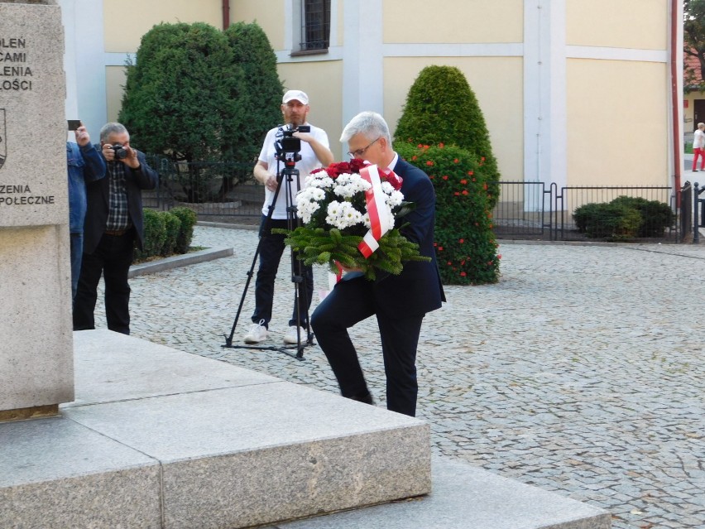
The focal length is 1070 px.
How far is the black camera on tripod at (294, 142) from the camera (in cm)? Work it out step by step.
Endpoints: (278, 131), (309, 131)
Actual span ≈ 23.1 cm
Span in the image = 309 − 278 = 31 px
Distance = focal length × actual span / span in the image = 1070 × 23.1 / 31 = 797.3 cm
